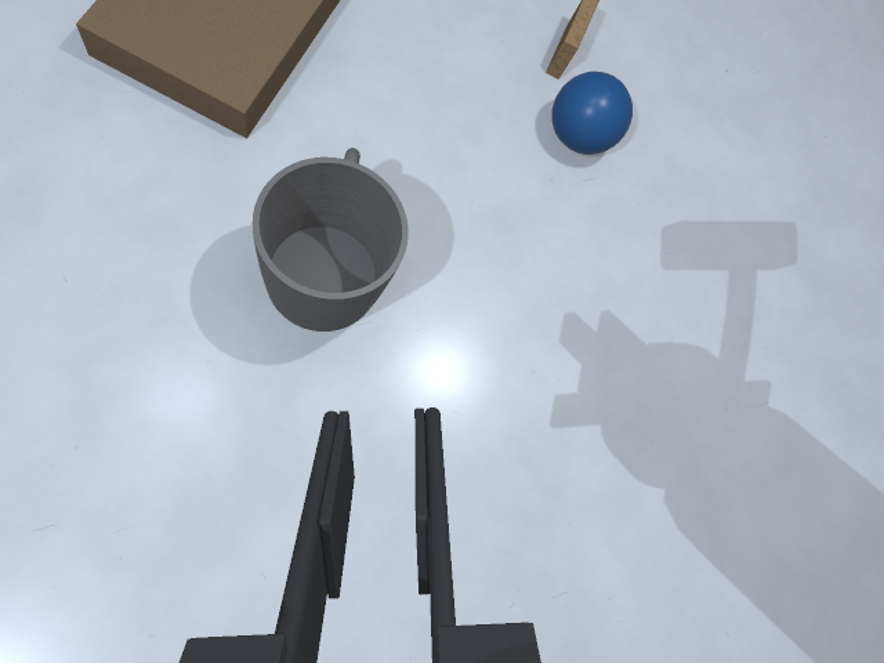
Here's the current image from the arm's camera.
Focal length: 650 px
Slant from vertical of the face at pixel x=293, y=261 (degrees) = 90
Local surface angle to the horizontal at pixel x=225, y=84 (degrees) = 0
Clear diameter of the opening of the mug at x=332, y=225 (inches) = 3.4
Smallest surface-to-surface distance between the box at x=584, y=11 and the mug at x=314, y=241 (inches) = 8.8
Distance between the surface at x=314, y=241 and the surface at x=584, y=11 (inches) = 12.4
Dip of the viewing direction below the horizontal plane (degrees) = 69
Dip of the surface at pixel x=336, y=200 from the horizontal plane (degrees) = 86
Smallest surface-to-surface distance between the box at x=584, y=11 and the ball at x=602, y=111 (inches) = 0.9
